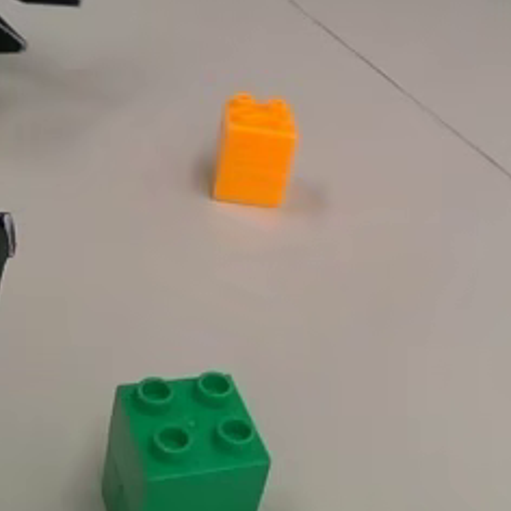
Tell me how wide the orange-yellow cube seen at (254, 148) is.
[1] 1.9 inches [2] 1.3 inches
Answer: [2]
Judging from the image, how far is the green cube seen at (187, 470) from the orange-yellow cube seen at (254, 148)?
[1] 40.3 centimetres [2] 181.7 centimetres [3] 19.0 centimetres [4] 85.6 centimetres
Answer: [3]
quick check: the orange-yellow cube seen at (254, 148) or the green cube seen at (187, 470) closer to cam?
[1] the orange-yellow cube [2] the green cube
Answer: [2]
